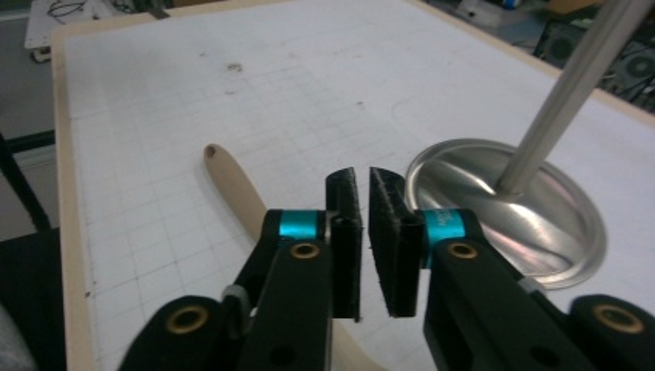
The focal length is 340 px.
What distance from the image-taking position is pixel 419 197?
256 mm

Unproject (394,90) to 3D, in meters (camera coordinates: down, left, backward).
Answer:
(-0.104, -0.074, -0.370)

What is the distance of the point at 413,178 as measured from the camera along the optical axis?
0.272 m

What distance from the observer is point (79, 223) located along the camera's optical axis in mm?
233

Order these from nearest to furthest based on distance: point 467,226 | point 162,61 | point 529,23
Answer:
point 467,226 < point 162,61 < point 529,23

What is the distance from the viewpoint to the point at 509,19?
7.726ft

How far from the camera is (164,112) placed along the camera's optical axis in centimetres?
32.6

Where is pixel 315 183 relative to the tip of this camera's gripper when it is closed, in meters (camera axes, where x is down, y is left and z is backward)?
(-0.008, 0.018, -0.155)

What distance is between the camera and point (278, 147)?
295 mm

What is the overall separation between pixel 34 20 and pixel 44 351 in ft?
7.617

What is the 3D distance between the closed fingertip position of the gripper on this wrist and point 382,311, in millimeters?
112

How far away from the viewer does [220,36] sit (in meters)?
0.446

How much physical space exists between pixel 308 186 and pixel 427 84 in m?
0.209

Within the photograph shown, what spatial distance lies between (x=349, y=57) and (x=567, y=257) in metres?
0.315

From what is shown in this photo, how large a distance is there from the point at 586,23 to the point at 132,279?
1764 mm

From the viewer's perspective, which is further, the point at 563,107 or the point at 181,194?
the point at 181,194

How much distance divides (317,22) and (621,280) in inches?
17.99

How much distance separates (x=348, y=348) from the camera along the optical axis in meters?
0.183

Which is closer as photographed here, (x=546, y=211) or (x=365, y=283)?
(x=365, y=283)

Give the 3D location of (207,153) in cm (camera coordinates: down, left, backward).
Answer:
(-2.5, 9.5, -26.8)

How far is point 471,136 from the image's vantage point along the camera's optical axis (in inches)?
12.48

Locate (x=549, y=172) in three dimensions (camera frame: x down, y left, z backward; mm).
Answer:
(-10, -185, -278)

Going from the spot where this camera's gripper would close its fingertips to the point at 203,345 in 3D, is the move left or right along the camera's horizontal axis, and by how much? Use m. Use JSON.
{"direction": "left", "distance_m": 0.025}

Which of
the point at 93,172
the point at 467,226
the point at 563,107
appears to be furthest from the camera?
the point at 93,172

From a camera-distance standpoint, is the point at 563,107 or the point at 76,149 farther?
the point at 76,149

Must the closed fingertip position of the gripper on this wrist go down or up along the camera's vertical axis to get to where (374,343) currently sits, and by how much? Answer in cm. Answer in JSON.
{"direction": "down", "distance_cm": 8.2}

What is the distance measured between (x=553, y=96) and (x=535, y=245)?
0.325ft
